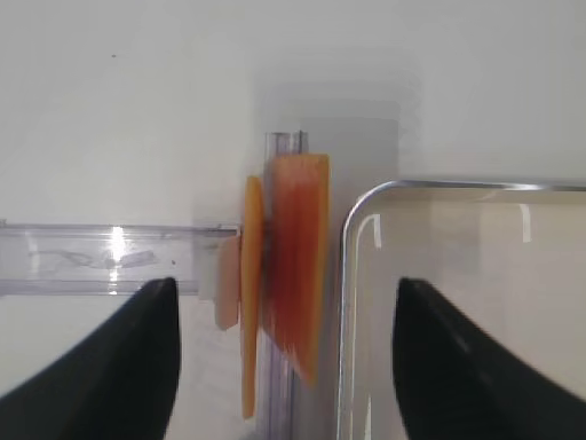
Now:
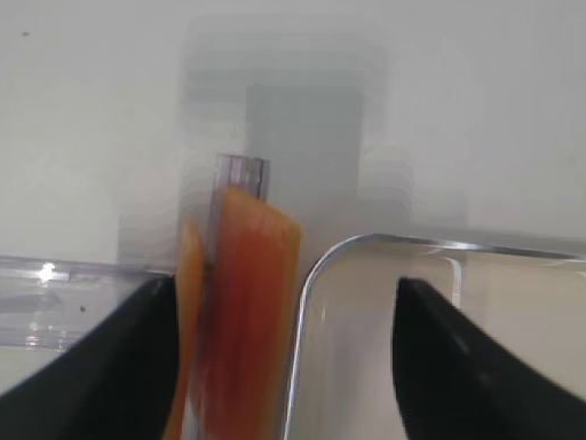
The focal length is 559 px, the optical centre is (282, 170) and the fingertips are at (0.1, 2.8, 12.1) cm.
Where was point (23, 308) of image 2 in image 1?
[128, 264]
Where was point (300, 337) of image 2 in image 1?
[346, 273]
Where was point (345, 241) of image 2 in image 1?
[377, 187]
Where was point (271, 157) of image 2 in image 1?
[310, 132]
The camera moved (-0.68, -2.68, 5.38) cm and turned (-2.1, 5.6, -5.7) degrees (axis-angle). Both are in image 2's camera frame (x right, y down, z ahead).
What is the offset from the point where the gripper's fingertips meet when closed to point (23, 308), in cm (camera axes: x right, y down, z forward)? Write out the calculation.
Same point in image 1: (128, 264)
Lens distortion: small
With the camera's turn undone = (128, 264) rotated by (2.1, -5.6, 5.7) degrees = (60, 227)
Shift in y = 227 - 308 = -81 px
Pixels from centre = 227 - 170 = 57 px
Depth = (focal length * move down - pixels from centre * move ahead) / shift = (559 * (-2.68) - 57 * 5.38) / (-81) = (-1498.12 - 306.66) / (-81) = -1804.78 / (-81) = 22.3 cm
Right of the camera = (x - centre x) * depth / focal length = (23 - 282) * 22.3 / 559 = -10.3 cm
Down from the camera = (y - centre y) * depth / focal length = (308 - 170) * 22.3 / 559 = 5.5 cm
From the fingertips = (right, down, depth) - fingertips = (-10.3, 5.5, 22.3) - (0.1, 2.8, 12.1) = (-10.4, 2.7, 10.2) cm
If I closed now, would that point be between the fingertips? no
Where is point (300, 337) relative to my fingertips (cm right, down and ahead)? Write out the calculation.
Same point in image 1: (346, 273)
Lens distortion: small
With the camera's turn undone = (346, 273) rotated by (2.1, -5.6, 5.7) degrees = (282, 255)
Shift in y = 255 - 337 = -82 px
Pixels from centre = 255 - 170 = 85 px
Depth = (focal length * move down - pixels from centre * move ahead) / shift = (559 * (-2.68) - 85 * 5.38) / (-82) = (-1498.12 - 457.3) / (-82) = -1955.42 / (-82) = 23.8 cm
Right of the camera = (x - centre x) * depth / focal length = (300 - 282) * 23.8 / 559 = 0.8 cm
Down from the camera = (y - centre y) * depth / focal length = (337 - 170) * 23.8 / 559 = 7.1 cm
From the fingertips = (right, down, depth) - fingertips = (0.8, 7.1, 23.8) - (0.1, 2.8, 12.1) = (0.7, 4.3, 11.7) cm
If I closed now, would that point be between the fingertips? no
